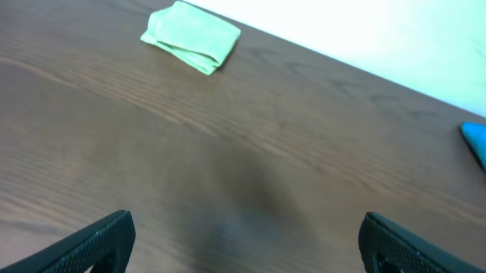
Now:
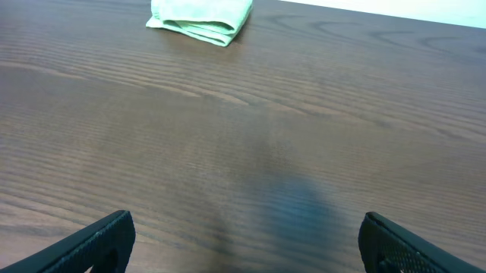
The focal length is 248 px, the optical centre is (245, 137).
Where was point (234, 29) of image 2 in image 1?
[218, 63]
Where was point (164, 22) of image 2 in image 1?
[158, 41]
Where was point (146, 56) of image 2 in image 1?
[137, 73]
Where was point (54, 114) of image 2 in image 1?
[49, 121]
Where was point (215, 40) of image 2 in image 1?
[200, 67]
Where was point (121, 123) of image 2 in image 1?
[110, 139]
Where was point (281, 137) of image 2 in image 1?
[239, 171]
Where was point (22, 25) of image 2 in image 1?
[19, 16]
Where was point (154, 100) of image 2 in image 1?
[140, 121]
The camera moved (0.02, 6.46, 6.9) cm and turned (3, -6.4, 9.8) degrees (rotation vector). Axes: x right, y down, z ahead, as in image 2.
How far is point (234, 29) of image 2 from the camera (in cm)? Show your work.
In image 1: (218, 63)
Lens distortion: small
Corrected for the turn = (218, 63) rotated by (-3, 6.4, -9.8) degrees = (235, 81)
Parallax in y = 81 - 29 = 52 px
Pixels from centre = 81 - 137 = -56 px
Depth = (focal length × move down - pixels from centre × move ahead) / parallax = (248 × 6.46 - (-56) × 6.9) / 52 = (1602.08 - (-386.4)) / 52 = 1988.48 / 52 = 38.2 cm
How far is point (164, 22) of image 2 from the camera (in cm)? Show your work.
In image 1: (158, 41)
Lens distortion: small
Corrected for the turn = (158, 41) rotated by (-3, 6.4, -9.8) degrees = (176, 72)
Parallax in y = 72 - 22 = 50 px
Pixels from centre = 72 - 137 = -65 px
Depth = (focal length × move down - pixels from centre × move ahead) / parallax = (248 × 6.46 - (-65) × 6.9) / 50 = (1602.08 - (-448.5)) / 50 = 2050.58 / 50 = 41.0 cm
